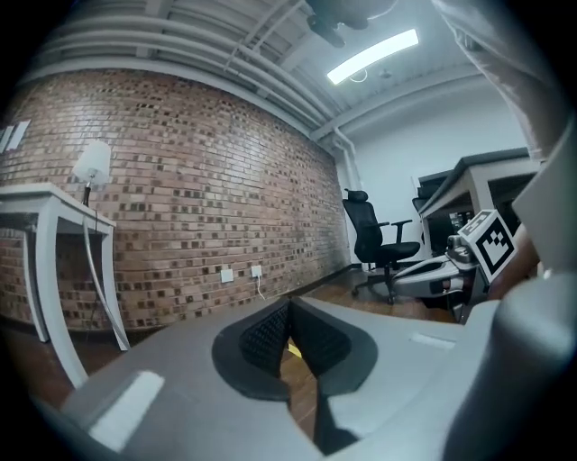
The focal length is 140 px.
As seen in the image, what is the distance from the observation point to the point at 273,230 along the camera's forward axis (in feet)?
4.267

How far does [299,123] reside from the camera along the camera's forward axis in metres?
1.994

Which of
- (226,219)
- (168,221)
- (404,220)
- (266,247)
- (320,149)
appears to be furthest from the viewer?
(320,149)

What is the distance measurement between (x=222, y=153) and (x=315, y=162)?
4.986 feet

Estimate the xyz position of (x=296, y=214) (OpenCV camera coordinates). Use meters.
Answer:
(0.088, -0.157, 1.556)

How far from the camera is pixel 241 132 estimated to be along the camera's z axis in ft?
3.905

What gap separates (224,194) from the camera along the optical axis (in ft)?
3.314

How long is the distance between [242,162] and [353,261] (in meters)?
2.410

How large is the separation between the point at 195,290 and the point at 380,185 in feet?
9.044

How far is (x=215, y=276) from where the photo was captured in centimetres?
86.8

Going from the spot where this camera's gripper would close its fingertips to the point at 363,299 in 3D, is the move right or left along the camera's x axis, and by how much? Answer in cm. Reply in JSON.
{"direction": "right", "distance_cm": 67.2}

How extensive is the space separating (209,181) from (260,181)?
0.484 m

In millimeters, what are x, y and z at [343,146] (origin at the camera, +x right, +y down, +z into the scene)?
(1047, -1554, 2231)

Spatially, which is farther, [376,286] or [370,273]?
[370,273]

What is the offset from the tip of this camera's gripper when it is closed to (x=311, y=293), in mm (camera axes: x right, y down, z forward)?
(246, 676, 1290)

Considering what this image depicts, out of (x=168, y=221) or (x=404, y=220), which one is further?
(x=404, y=220)

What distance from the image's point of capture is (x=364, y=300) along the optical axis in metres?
1.033

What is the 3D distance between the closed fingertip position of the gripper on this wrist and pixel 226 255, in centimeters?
98.1

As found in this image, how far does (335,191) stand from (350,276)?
5.016 ft

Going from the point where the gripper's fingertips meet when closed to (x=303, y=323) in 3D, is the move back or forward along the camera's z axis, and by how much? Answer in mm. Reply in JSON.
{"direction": "back", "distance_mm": 24}

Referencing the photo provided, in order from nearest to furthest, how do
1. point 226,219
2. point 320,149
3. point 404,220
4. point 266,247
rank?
point 226,219 → point 266,247 → point 404,220 → point 320,149

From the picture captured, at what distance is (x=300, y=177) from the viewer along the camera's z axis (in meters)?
1.731

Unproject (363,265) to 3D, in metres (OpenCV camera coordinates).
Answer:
(1.263, 0.623, 2.065)

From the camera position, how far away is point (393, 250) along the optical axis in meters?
0.910

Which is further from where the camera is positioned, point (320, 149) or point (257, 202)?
point (320, 149)

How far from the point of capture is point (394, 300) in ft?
2.925

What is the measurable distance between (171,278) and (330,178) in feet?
8.417
